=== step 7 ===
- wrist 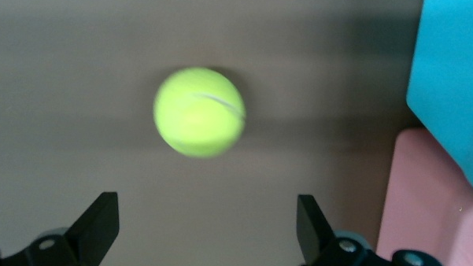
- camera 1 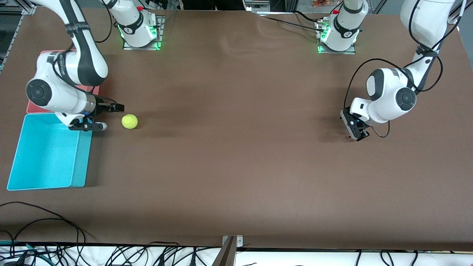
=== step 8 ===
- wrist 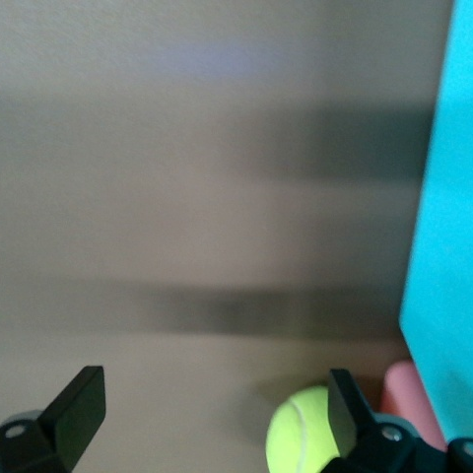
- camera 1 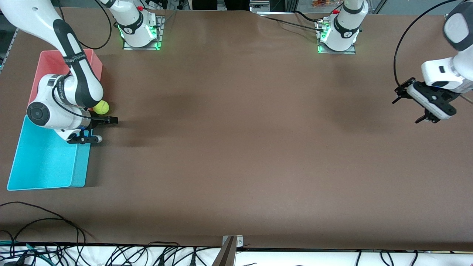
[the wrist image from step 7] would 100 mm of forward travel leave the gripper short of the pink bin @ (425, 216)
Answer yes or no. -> no
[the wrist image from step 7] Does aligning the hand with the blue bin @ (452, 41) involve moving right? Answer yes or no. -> yes
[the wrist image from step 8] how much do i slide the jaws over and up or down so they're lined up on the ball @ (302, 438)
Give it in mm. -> 40 mm right; 45 mm down
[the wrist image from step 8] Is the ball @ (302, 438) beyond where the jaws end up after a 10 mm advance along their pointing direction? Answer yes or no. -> yes
